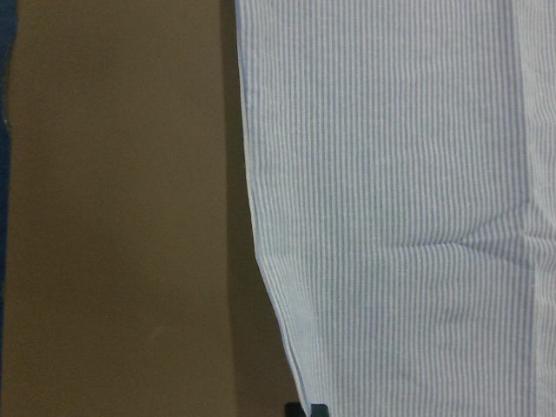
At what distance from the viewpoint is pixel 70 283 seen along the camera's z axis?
171 mm

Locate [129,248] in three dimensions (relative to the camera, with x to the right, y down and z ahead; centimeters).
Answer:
(-6.4, 1.6, 17.4)

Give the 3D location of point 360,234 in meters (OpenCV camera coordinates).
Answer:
(0.037, 0.010, 0.182)

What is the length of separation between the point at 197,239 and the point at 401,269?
0.303 feet

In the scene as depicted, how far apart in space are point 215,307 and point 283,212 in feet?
0.169

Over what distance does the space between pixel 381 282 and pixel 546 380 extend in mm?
94

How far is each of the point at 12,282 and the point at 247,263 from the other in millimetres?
98

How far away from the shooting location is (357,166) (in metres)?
0.184

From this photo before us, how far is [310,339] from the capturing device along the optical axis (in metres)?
0.178

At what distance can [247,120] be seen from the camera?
17.9 cm

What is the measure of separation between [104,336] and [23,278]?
42 mm

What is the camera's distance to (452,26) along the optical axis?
0.189 metres

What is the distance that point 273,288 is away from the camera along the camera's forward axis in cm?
17.6

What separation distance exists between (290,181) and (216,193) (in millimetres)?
33

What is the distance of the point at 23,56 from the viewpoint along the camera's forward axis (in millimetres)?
171

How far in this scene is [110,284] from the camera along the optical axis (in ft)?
0.567

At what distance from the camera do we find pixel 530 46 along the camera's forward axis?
0.632ft

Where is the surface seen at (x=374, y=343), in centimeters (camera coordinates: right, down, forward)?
(4.3, 6.0, 18.1)
